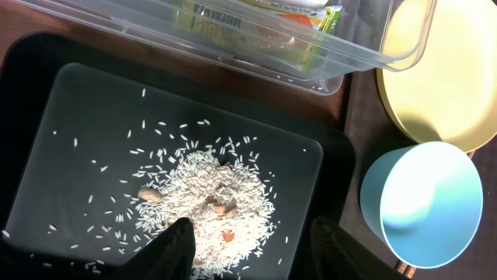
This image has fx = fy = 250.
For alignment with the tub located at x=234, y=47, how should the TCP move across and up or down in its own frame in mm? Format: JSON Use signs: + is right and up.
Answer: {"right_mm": -14, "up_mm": 49}
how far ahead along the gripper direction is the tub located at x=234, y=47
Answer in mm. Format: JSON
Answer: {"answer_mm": 164}
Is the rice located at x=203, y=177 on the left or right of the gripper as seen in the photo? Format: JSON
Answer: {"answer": "left"}
